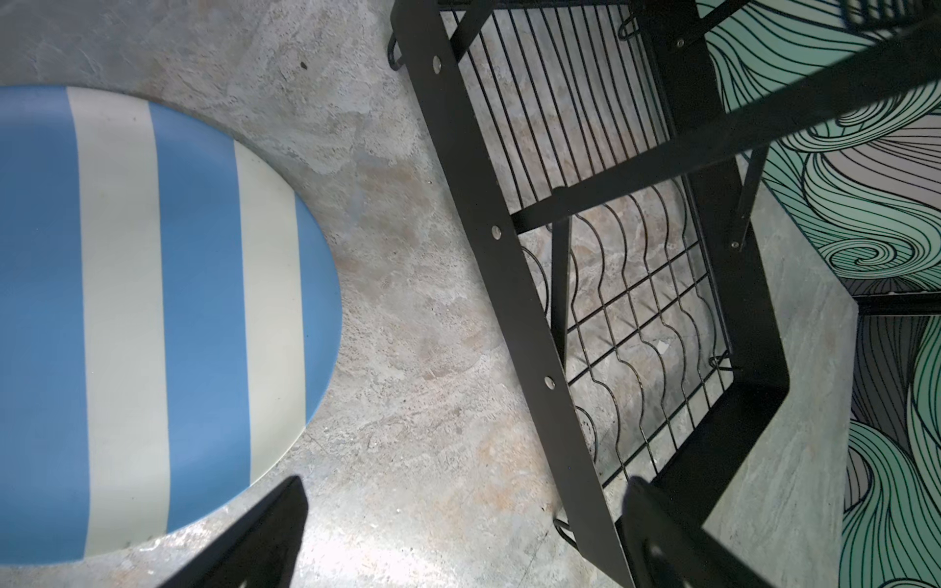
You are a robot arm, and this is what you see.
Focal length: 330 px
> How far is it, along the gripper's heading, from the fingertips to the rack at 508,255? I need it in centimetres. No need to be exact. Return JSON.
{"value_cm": 12}
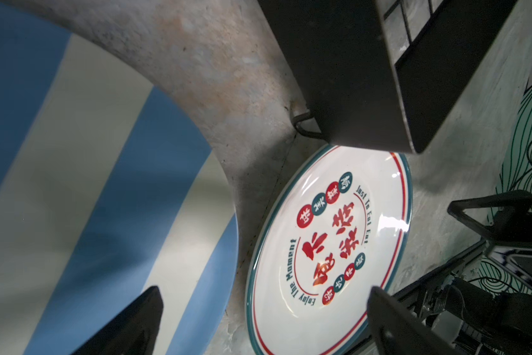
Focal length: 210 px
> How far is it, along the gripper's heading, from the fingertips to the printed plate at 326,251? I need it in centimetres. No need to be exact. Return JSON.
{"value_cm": 8}
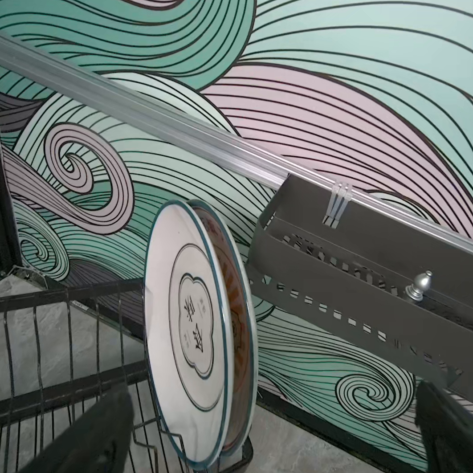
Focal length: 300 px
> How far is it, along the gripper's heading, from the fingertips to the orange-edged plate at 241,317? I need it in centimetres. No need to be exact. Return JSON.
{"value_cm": 9}
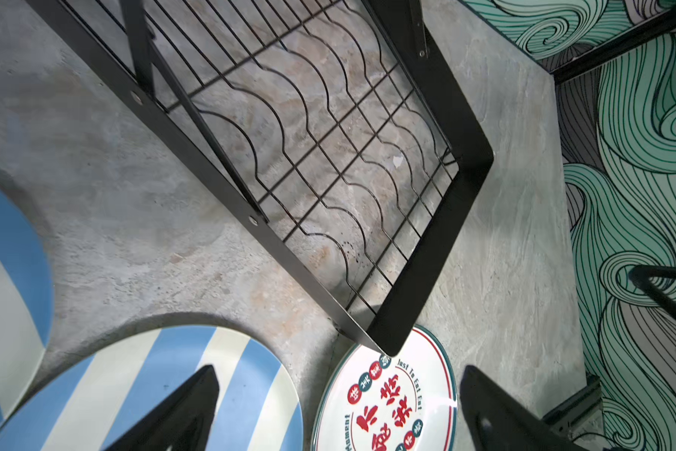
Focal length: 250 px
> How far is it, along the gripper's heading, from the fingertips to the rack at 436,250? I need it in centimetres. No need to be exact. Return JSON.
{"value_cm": 17}
